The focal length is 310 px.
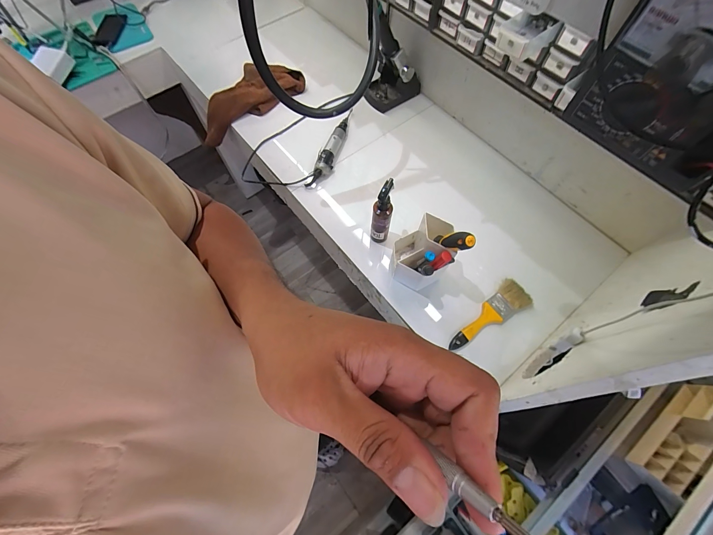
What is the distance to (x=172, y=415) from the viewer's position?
17.0cm

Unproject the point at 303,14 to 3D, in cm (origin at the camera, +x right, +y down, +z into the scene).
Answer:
(-16.7, -80.4, 97.6)

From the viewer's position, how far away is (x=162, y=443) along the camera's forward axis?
16.4 cm

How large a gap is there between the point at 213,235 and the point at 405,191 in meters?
0.532

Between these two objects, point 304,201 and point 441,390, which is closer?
point 441,390

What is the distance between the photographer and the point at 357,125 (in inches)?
32.05

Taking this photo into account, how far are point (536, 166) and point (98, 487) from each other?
858 mm

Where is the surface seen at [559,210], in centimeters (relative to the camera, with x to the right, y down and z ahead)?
(46.0, -12.9, 69.6)

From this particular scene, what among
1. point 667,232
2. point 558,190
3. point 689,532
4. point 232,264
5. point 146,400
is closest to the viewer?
point 146,400

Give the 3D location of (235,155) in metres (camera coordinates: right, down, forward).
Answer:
(-0.526, -0.486, 1.331)

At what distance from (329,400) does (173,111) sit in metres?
1.643

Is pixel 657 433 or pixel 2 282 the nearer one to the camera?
pixel 2 282

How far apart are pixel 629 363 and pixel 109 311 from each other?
0.436 meters

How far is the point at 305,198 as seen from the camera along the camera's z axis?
2.431ft

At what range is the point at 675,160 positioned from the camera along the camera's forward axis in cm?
24.8

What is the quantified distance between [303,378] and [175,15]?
4.443 feet

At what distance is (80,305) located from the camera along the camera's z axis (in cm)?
14.6

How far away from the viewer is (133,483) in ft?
0.482

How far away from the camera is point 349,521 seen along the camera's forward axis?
1101 millimetres

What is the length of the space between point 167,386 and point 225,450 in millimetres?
74

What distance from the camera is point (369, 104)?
826 mm

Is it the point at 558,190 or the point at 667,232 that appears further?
the point at 558,190

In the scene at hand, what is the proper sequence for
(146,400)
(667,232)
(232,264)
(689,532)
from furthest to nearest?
(667,232) > (689,532) > (232,264) > (146,400)
